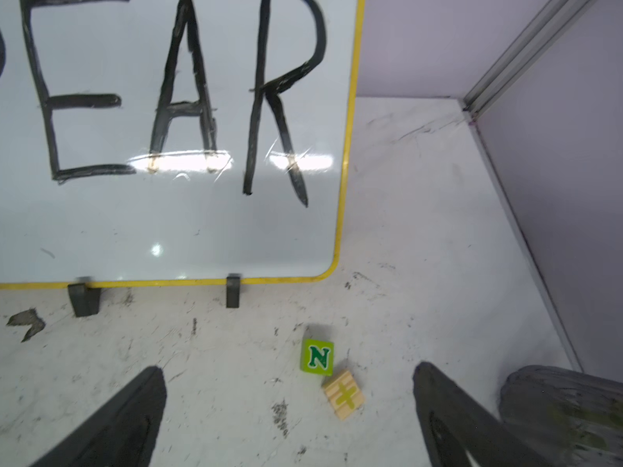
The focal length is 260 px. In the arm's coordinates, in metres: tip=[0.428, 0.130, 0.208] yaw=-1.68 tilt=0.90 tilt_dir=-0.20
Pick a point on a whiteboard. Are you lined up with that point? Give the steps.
Whiteboard: pixel (111, 199)
Spot straight below the gripper: (265, 366)
Offset right in the image ≈ -0.142 m
Offset up in the image ≈ 0.123 m
Image right, in the arm's axes = (cos(yaw), sin(yaw)) = (cos(-1.68), sin(-1.68)) = (-0.109, -0.994)
Image up, in the arm's axes = (-sin(yaw), cos(yaw)) = (0.994, -0.109)
Move = offset right × image right + offset up × image up = -0.142 × (-0.109, -0.994) + 0.123 × (0.994, -0.109) = (0.138, 0.128) m
Goal = tip + move = (0.428, 0.130) + (0.138, 0.128) = (0.566, 0.258) m
Length of the move = √(0.138² + 0.128²) = 0.188 m
Lined up (within 0.02 m)? 0.188 ≥ 0.02, so no
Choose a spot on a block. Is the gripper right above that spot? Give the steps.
Block: pixel (343, 393)
Spot straight below the gripper: (265, 366)
Offset right in the image ≈ 0.076 m
Offset up in the image ≈ -0.021 m
Image right, in the arm's axes = (cos(yaw), sin(yaw)) = (cos(-1.68), sin(-1.68)) = (-0.109, -0.994)
Image up, in the arm's axes = (-sin(yaw), cos(yaw)) = (0.994, -0.109)
Move = offset right × image right + offset up × image up = 0.076 × (-0.109, -0.994) + (-0.021) × (0.994, -0.109) = (-0.029, -0.073) m
Goal = tip + move = (0.428, 0.130) + (-0.029, -0.073) = (0.399, 0.057) m
Length of the move = √((-0.029)² + (-0.073)²) = 0.079 m
Lined up (within 0.02 m)? 0.079 ≥ 0.02, so no
